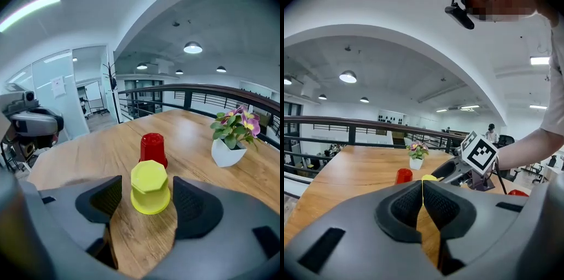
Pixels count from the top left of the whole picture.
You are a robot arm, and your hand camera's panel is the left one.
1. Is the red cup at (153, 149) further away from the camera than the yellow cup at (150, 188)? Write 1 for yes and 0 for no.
1
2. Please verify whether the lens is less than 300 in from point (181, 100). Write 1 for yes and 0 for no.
1
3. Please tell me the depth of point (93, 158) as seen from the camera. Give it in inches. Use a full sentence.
The camera is separated from point (93, 158) by 9.6 in.
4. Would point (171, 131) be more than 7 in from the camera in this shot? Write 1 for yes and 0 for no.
1
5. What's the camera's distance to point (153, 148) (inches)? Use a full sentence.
Looking through the camera, point (153, 148) is about 6.0 in away.
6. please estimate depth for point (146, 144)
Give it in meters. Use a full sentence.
Seen from the camera, point (146, 144) lies at a depth of 0.155 m.
